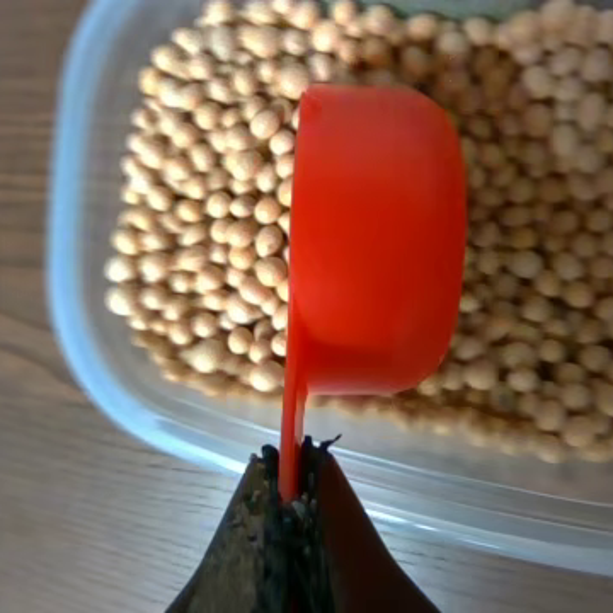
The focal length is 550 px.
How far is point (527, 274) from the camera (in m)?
0.119
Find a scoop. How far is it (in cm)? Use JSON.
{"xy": [377, 237], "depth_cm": 9.0}
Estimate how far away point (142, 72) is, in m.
0.129
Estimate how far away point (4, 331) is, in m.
0.237
